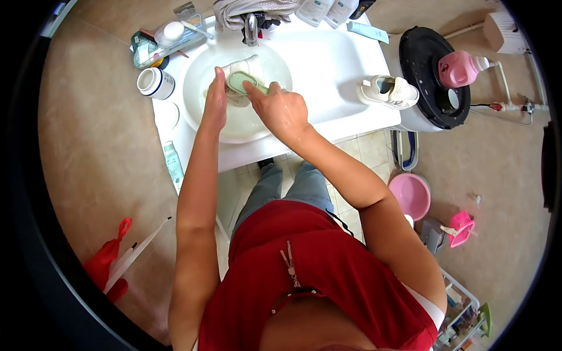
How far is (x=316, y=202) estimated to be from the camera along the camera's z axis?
595 mm

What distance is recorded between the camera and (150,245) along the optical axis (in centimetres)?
31.0

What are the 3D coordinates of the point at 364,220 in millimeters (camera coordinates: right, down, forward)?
(168, 110, 324)

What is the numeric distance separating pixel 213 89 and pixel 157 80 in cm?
22.1

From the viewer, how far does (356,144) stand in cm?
135.3

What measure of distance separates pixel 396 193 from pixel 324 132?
134.3cm

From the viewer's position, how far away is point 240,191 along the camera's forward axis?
46.47 inches

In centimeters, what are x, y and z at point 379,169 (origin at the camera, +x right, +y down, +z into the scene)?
(86.6, 3.4, 143.0)

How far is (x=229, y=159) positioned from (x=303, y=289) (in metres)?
0.397

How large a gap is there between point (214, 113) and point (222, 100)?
0.029 meters

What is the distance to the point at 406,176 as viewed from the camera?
4.516ft

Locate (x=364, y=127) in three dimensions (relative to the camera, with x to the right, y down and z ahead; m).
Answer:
(0.270, -0.125, 0.535)

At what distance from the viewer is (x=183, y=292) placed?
19.2 cm

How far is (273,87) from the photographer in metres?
0.313

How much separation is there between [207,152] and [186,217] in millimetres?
136

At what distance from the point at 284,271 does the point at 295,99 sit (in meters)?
0.279

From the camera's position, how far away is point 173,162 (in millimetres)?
484

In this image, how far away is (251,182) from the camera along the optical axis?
126.5cm
